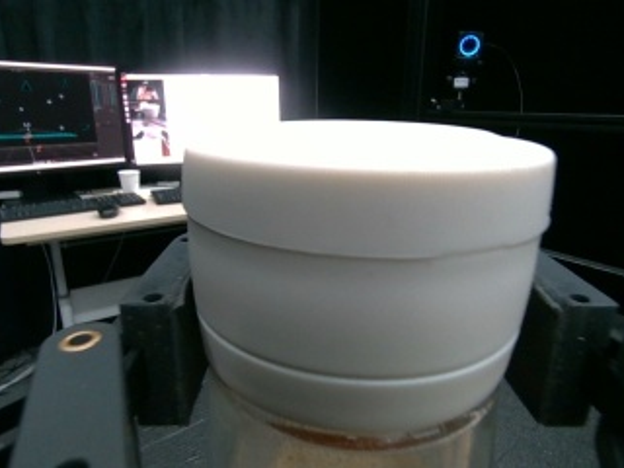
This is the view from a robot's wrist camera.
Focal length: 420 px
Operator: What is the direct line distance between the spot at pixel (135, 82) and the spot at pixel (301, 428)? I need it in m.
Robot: 1.78 meters
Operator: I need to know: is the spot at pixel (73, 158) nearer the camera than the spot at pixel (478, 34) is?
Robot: no
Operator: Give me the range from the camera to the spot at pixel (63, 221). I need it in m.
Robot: 1.18 meters
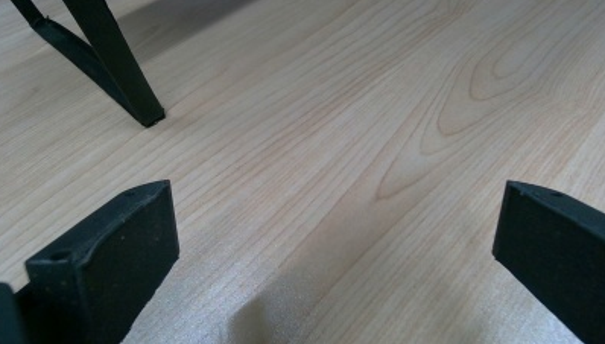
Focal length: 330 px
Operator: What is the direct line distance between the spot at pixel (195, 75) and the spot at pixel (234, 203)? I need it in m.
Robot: 0.13 meters
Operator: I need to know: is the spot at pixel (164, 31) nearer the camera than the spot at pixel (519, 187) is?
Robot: no
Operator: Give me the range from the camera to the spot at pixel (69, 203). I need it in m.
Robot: 0.19 meters
